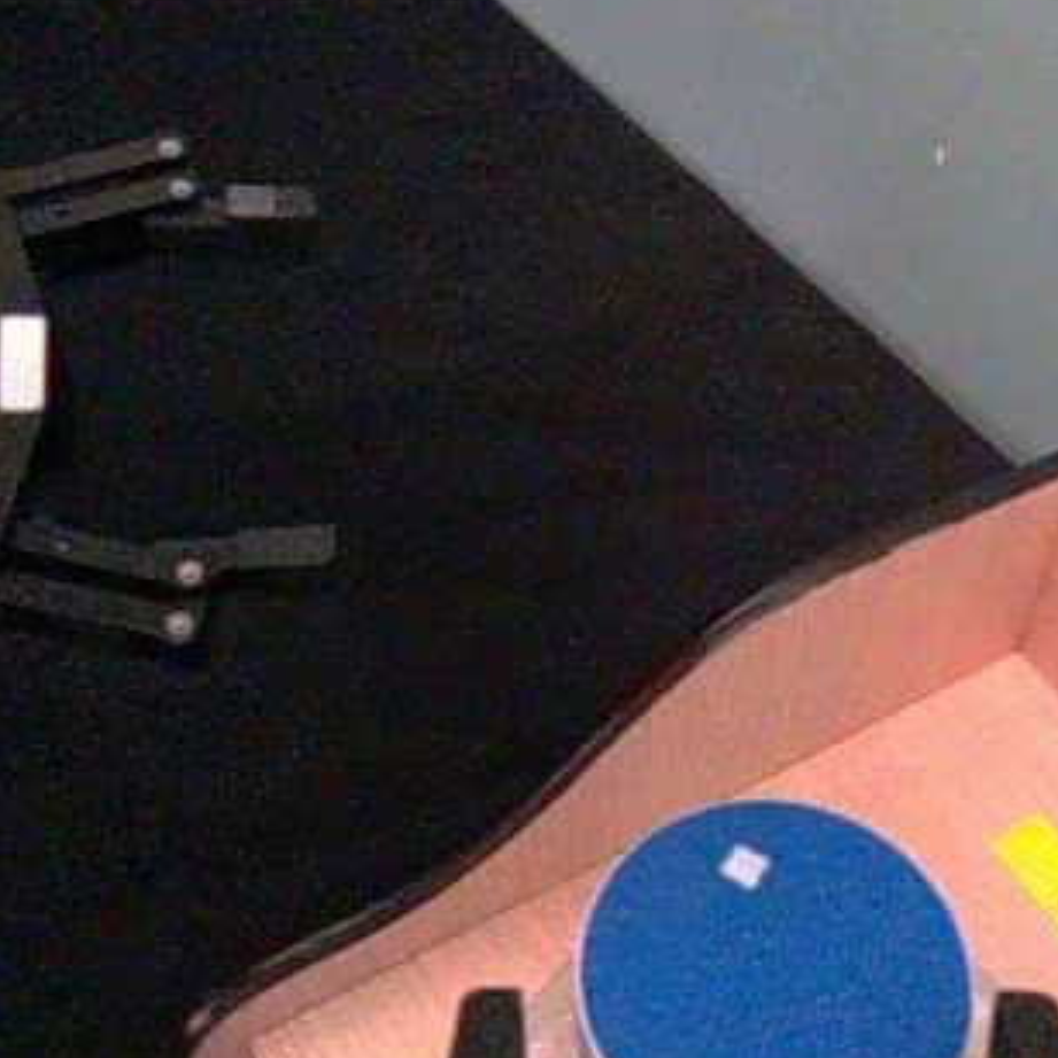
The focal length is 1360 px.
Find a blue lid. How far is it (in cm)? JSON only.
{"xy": [770, 966], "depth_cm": 15.6}
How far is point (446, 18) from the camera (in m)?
0.64
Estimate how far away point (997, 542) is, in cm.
25.1
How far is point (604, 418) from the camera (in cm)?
46.1
